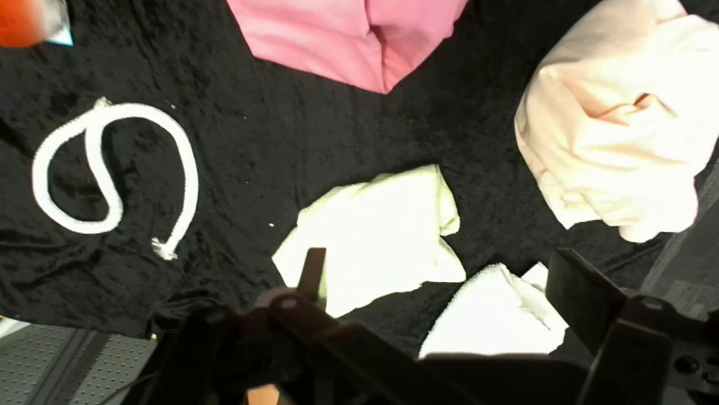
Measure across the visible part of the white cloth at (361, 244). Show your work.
Physical size ≈ 22.2 cm
Edges: (277, 268), (459, 217)
Size in the image = √((459 - 277)² + (268 - 217)²) = 189 px
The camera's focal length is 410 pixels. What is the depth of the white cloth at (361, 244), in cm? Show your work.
Distance = focal length × physical size / size in the image = 410 × 22.2 / 189 = 48.2 cm
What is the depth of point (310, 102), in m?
0.431
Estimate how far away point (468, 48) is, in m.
0.400
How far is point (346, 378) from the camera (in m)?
0.085
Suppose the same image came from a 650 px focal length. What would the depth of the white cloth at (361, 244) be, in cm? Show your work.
Distance = focal length × physical size / size in the image = 650 × 22.2 / 189 = 76.3 cm
